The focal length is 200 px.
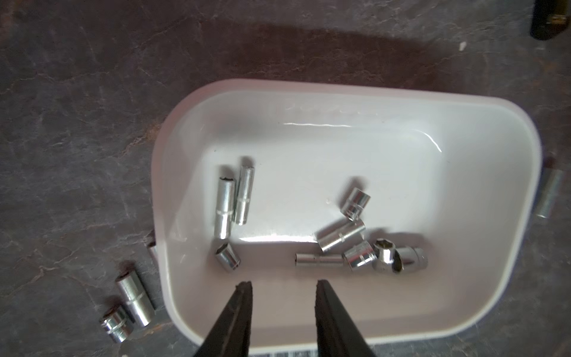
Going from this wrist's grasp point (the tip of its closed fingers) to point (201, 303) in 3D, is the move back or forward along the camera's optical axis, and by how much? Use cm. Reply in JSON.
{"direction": "forward", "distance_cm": 4.6}

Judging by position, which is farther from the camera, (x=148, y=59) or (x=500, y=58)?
(x=500, y=58)

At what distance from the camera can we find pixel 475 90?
0.184 metres

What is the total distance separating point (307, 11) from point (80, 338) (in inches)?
13.52

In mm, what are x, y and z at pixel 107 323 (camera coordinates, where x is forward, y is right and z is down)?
(175, -154, 121)

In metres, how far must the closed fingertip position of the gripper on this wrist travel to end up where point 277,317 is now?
0.081

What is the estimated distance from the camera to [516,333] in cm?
25.9

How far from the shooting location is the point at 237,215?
175 millimetres

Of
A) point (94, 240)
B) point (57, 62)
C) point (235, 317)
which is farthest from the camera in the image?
point (94, 240)

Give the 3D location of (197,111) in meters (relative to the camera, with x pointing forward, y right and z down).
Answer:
(0.105, -0.045, -0.032)

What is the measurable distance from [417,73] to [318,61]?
90 mm

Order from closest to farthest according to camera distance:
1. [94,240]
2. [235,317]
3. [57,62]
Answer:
1. [235,317]
2. [57,62]
3. [94,240]

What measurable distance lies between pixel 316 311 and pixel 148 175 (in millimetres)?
161

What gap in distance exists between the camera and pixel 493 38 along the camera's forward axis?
0.582ft

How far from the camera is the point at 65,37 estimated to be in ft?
0.471

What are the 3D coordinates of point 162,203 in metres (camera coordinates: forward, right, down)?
(0.109, -0.066, 0.014)

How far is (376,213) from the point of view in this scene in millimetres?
196

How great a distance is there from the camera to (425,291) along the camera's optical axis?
0.180 m

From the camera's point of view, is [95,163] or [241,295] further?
[95,163]

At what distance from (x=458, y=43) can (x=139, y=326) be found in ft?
1.261

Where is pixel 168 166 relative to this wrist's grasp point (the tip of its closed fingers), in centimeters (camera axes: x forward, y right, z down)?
(1.4, -6.3, -5.6)

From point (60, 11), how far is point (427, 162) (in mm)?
315

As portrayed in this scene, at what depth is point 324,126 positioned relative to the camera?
0.565 feet

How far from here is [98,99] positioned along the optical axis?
15.4cm

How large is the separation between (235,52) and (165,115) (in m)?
0.073

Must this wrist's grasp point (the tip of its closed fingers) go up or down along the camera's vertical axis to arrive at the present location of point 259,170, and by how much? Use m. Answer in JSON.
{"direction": "up", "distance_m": 0.056}

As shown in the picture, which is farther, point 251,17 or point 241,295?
point 251,17
